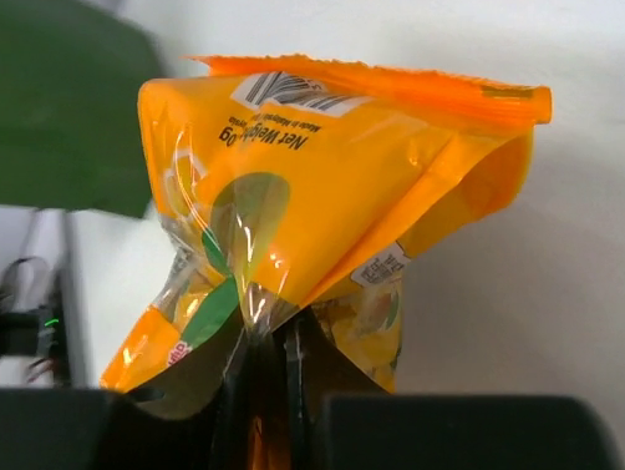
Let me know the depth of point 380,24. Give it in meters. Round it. 0.27 m
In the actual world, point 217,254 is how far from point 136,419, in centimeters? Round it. 8 cm
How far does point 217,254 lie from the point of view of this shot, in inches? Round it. 5 in
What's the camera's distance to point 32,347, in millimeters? 608 mm
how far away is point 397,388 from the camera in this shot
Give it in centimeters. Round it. 22 cm
